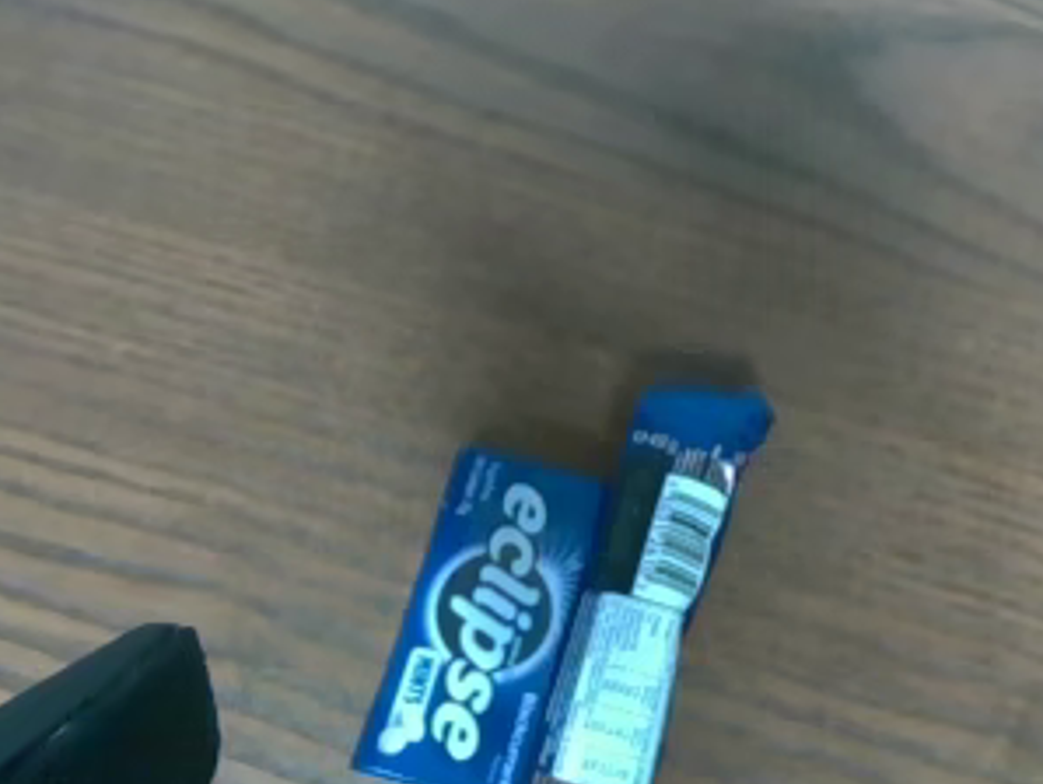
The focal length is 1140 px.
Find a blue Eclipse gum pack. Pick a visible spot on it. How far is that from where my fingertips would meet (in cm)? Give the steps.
Where the fingertips would meet: at (652, 691), depth ≈ 9.5 cm
Blue Eclipse gum pack: at (456, 719), depth ≈ 25.0 cm
Forward = object depth - fingertip depth = 25.0 - 9.5 = 15.5 cm
Right of the fingertips ≈ -4.5 cm
Down from the fingertips ≈ 6.1 cm
Total distance = √(forward² + right² + down²) = √(15.5² + (-4.5)² + 6.1²) = 17.3 cm
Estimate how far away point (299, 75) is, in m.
0.331
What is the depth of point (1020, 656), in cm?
29.4
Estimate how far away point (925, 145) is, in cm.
34.8
